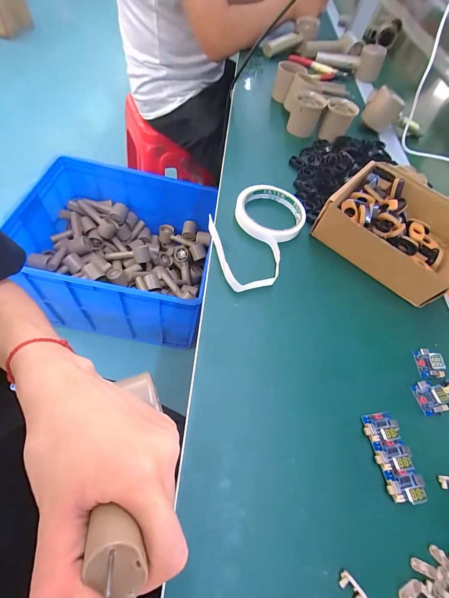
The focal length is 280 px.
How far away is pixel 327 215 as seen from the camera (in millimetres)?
332

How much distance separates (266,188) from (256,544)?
380 mm

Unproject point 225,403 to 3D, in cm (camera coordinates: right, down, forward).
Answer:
(0.1, 9.5, 25.0)

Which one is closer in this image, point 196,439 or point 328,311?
point 196,439

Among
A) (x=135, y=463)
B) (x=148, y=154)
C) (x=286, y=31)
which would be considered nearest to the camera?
(x=135, y=463)

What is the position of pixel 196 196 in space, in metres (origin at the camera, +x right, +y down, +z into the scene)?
(-0.098, -0.359, 0.965)

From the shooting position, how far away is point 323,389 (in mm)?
265

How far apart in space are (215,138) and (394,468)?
2.776 feet

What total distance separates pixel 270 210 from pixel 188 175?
2.957 feet

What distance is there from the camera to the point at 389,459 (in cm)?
23.1

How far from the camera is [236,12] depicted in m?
0.635

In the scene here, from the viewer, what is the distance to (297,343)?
293 millimetres

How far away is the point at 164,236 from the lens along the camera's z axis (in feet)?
3.582

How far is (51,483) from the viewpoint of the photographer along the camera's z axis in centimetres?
14.2

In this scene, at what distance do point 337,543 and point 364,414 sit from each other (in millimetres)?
101

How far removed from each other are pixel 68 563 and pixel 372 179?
46.5cm

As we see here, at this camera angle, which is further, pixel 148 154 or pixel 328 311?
pixel 148 154

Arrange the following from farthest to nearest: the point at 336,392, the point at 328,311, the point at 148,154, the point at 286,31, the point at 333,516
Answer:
the point at 148,154 → the point at 286,31 → the point at 328,311 → the point at 336,392 → the point at 333,516

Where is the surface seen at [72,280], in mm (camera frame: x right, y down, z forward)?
(-383, -46, 692)

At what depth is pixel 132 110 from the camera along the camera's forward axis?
93.2 cm

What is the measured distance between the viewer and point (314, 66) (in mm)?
674

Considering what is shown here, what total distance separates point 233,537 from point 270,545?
2.8 cm

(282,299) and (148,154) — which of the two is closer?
(282,299)
